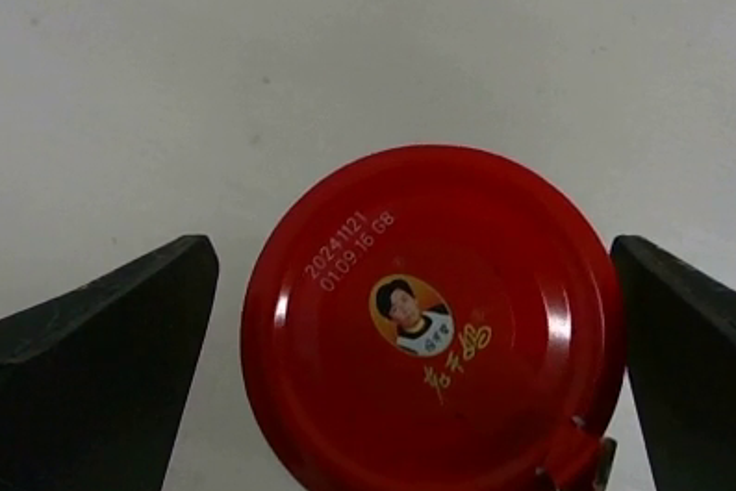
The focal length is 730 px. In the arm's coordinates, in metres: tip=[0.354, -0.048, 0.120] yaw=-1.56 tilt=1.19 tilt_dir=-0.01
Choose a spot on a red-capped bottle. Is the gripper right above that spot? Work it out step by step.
Red-capped bottle: at (432, 339)
Where the gripper would land: (408, 253)
Gap right in the image ≈ 0.003 m
Gap up in the image ≈ -0.020 m
Image right, in the arm's axes = (cos(yaw), sin(yaw)) = (cos(-1.56), sin(-1.56)) = (0.011, -1.000)
Image up, in the arm's axes = (-sin(yaw), cos(yaw)) = (1.000, 0.011)
Move = gap right · image right + gap up · image up = 0.003 · (0.011, -1.000) + (-0.020) · (1.000, 0.011) = (-0.020, -0.003) m
New position = tip + move = (0.354, -0.048) + (-0.020, -0.003) = (0.334, -0.051) m
Distance to move = √((-0.020)² + (-0.003)²) = 0.02022 m
Lined up (within 0.02 m)? 0.02022 ≥ 0.02, so no
